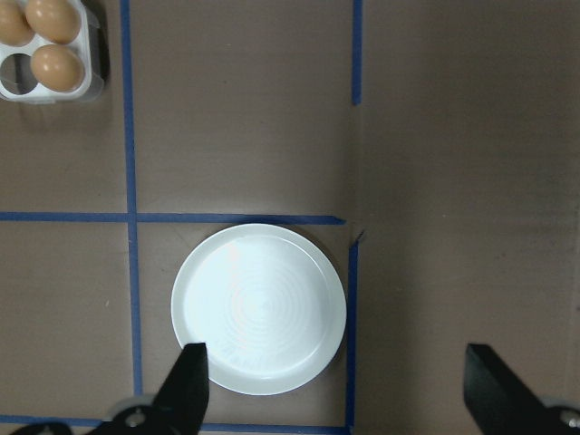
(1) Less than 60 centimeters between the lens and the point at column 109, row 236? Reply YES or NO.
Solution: YES
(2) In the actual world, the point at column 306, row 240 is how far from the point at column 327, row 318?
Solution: approximately 9 centimeters
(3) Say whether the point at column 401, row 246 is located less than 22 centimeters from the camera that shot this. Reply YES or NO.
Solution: NO
